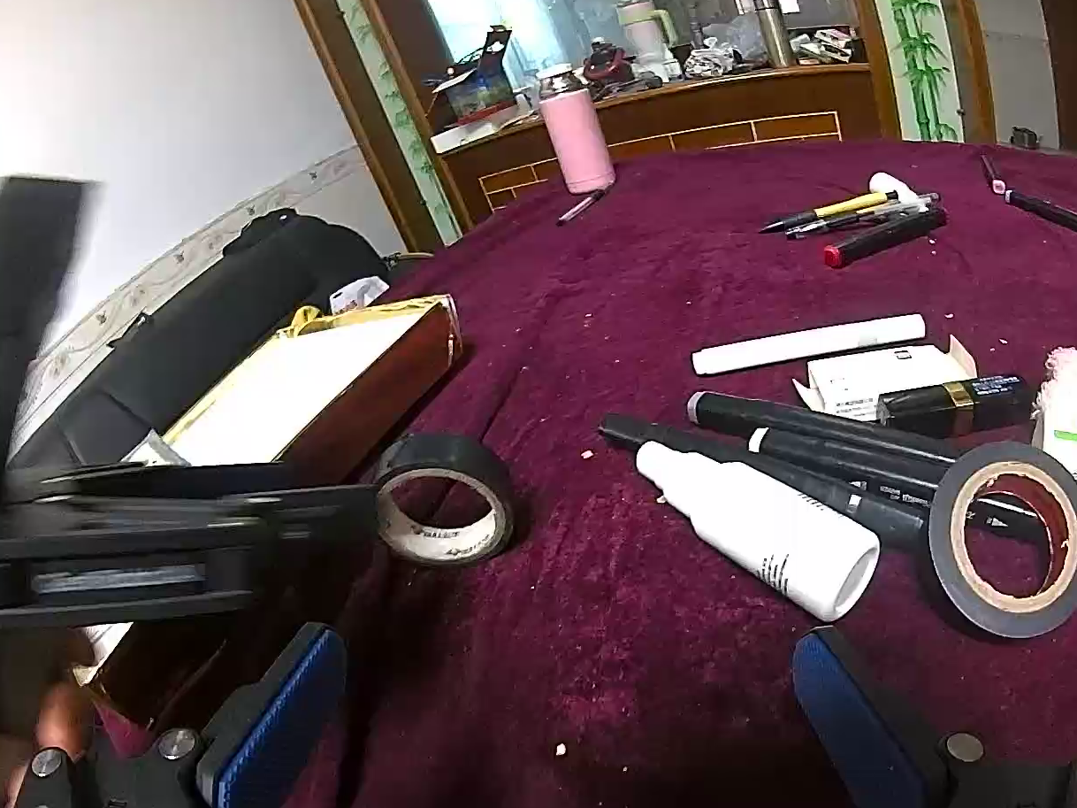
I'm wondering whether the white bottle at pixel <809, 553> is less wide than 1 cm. no
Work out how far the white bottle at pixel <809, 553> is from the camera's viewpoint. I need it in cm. Somewhere near 14.2 cm.
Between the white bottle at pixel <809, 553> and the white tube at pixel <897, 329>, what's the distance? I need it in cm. ~16.3 cm
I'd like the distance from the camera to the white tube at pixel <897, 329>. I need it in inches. Its depth is about 9.1 in.
